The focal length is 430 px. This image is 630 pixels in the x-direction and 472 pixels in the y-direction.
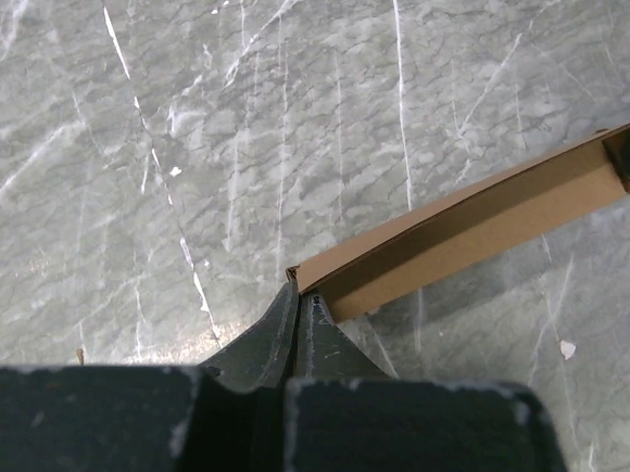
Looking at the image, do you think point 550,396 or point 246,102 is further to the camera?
point 246,102

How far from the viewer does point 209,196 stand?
252 mm

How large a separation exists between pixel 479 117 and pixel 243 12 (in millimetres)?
174

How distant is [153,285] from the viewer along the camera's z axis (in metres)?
0.237

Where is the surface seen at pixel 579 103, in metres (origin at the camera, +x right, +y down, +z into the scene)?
(0.171, -0.086, 0.271)

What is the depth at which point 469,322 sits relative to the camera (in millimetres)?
229

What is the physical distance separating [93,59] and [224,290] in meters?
0.181

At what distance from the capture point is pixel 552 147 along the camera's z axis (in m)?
0.262

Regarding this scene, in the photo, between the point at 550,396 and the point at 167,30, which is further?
the point at 167,30

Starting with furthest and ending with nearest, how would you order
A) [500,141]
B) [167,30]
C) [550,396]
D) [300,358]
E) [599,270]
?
[167,30] → [500,141] → [599,270] → [550,396] → [300,358]

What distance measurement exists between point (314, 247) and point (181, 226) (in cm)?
7.8

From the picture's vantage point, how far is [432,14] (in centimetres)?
29.3

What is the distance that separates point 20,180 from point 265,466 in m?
0.267

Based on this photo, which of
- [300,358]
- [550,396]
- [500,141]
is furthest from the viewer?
[500,141]

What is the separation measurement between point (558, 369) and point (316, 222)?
0.504ft

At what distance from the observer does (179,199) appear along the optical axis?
0.252 meters

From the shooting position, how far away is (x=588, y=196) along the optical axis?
16.0 cm

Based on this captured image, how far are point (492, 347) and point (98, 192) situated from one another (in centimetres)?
24.2

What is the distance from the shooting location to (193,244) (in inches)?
9.59

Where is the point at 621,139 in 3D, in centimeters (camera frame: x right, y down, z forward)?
(11.0, -3.5, 14.9)

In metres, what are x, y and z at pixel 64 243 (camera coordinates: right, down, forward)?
(-0.143, 0.004, 0.244)

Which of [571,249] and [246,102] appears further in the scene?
[246,102]

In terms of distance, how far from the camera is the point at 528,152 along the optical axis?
0.261m
